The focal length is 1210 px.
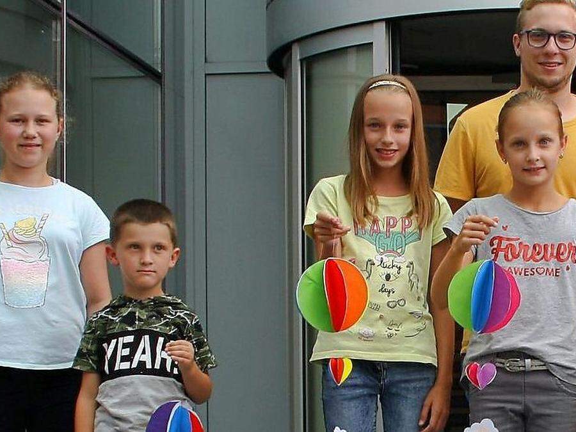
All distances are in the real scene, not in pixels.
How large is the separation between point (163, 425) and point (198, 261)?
18.3 feet

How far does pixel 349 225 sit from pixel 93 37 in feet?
14.5

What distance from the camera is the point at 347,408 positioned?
357 cm

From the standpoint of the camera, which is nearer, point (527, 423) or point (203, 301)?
point (527, 423)

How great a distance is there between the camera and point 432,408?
3.61 meters

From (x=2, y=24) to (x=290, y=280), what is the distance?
81.4 inches

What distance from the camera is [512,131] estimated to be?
11.6 feet

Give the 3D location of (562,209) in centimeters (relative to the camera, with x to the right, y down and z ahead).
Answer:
(80, -2, 356)

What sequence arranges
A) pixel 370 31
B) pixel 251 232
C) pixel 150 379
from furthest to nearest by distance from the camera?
pixel 251 232 > pixel 370 31 > pixel 150 379

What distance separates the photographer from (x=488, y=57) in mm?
6446

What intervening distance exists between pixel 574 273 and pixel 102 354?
1383 millimetres

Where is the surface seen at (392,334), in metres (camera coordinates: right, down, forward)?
(0.31, 0.35, 3.58)

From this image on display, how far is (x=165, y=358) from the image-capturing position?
3463 millimetres

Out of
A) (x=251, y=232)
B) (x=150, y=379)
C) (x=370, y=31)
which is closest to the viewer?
(x=150, y=379)

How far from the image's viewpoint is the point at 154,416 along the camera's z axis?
131 inches

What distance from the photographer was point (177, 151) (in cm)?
905

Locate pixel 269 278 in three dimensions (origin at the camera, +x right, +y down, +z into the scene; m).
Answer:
(-0.14, 0.46, 8.87)

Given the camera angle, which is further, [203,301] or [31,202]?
[203,301]

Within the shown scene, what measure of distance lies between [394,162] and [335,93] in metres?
2.75

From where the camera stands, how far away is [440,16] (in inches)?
238

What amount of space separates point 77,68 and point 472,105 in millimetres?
2397

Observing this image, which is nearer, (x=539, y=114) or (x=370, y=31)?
(x=539, y=114)

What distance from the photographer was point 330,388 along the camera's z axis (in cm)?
360
